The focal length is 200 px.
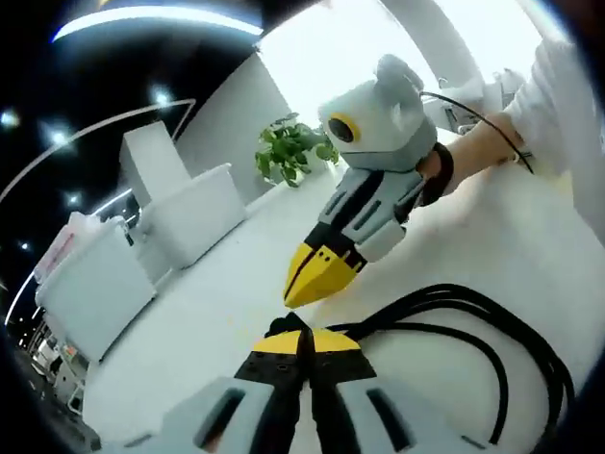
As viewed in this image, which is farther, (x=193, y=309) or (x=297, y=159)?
(x=297, y=159)

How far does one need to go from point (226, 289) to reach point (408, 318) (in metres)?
0.27

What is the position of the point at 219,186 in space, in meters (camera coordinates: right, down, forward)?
(-0.304, -0.151, 0.694)

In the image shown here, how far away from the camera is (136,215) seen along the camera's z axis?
163.20 inches

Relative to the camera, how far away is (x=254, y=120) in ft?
8.20

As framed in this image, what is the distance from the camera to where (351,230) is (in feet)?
0.43

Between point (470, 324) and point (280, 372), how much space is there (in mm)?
109

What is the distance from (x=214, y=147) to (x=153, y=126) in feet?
3.83

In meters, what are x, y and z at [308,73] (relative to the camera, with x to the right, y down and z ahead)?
(0.056, -1.831, 1.915)

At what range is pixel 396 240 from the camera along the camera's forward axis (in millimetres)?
120

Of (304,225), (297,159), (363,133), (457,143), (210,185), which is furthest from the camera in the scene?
(297,159)

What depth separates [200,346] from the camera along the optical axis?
0.19 m

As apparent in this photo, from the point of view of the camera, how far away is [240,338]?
0.18 meters

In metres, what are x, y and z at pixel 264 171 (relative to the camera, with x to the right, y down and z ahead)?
(-0.169, -0.242, 0.855)

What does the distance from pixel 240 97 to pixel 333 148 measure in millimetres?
2378

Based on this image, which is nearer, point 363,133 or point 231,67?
point 363,133

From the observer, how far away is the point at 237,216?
0.76 metres

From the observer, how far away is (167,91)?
1.98 meters

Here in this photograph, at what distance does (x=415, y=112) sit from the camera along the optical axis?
0.10 meters

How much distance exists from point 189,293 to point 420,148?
45.1 centimetres

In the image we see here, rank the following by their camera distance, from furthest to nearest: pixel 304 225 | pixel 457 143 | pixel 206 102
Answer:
1. pixel 206 102
2. pixel 304 225
3. pixel 457 143

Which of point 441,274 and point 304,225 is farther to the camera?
point 304,225

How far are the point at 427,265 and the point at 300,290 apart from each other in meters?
0.10
